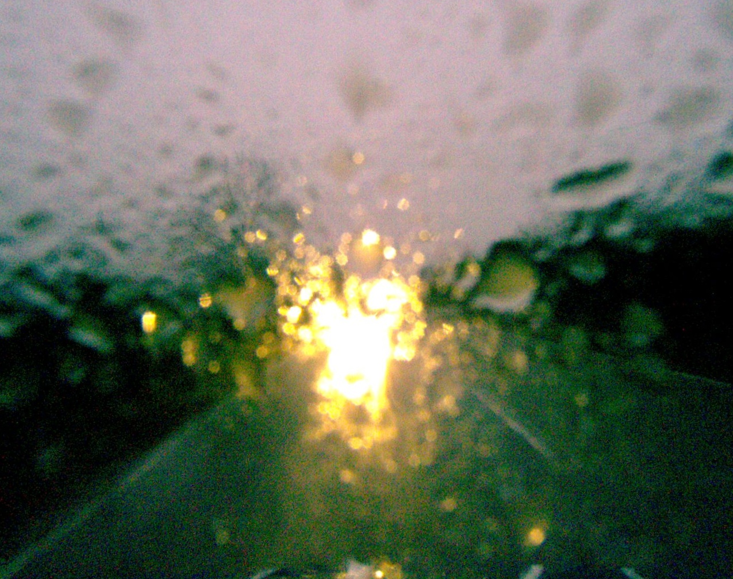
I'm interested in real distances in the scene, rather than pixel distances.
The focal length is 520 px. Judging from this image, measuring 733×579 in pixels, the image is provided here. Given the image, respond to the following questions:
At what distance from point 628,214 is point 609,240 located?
67.8 inches

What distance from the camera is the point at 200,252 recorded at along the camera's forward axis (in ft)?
111

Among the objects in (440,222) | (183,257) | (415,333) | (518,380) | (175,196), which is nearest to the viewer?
(440,222)

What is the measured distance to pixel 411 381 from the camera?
10405 mm

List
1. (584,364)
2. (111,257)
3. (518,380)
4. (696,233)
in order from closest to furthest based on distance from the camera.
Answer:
(518,380), (111,257), (584,364), (696,233)

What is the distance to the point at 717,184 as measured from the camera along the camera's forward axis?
1669 centimetres

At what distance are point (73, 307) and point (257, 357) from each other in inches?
196

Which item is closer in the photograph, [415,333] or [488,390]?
[488,390]

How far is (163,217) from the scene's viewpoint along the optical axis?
33.2 meters

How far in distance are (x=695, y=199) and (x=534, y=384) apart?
11.9 meters

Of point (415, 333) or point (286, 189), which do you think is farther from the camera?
point (286, 189)

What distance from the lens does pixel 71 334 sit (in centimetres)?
980

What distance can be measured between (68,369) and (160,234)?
2564 cm

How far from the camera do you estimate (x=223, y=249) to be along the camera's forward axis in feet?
115

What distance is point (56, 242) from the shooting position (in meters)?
10.9

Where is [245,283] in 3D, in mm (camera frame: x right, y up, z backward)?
(-8950, 397, -38382)

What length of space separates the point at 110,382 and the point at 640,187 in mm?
21964

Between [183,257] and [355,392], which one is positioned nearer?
[355,392]

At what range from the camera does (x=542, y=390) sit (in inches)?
354

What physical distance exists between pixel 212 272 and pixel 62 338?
83.1 feet

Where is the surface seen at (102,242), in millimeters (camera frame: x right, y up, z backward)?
(-5549, 969, -10911)

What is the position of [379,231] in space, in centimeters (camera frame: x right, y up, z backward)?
(6, 30, -273)

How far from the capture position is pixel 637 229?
22.6 meters
